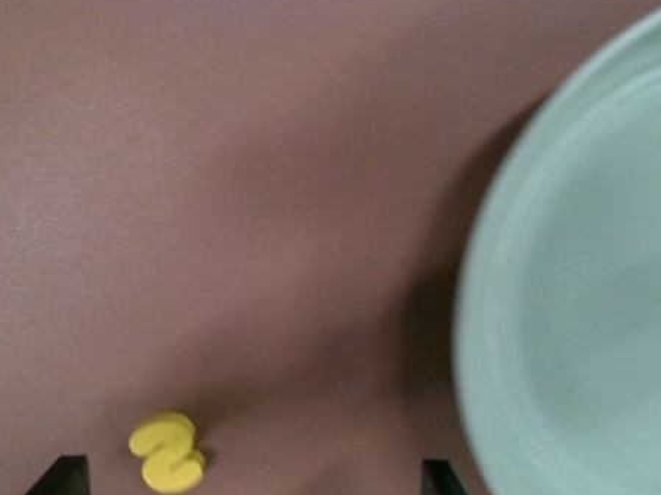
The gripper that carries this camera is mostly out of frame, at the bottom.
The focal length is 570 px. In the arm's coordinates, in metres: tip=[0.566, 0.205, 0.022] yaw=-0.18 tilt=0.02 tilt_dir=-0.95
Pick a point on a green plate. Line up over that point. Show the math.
Green plate: at (621, 336)
Spot straight below the gripper: (263, 432)
Offset right in the picture ≈ 0.118 m
Offset up in the picture ≈ 0.032 m
Picture right, in the arm's axes = (cos(yaw), sin(yaw)) = (cos(-0.18), sin(-0.18)) = (0.984, -0.179)
Picture up, in the arm's axes = (-sin(yaw), cos(yaw)) = (0.179, 0.984)
Move = offset right × picture right + offset up × picture up = 0.118 × (0.984, -0.179) + 0.032 × (0.179, 0.984) = (0.122, 0.010) m
Target = tip + move = (0.566, 0.205) + (0.122, 0.010) = (0.688, 0.215) m
Length of the move = √(0.122² + 0.010²) = 0.122 m
Lined up before moving (within 0.02 m)? 0.122 ≥ 0.02, so no
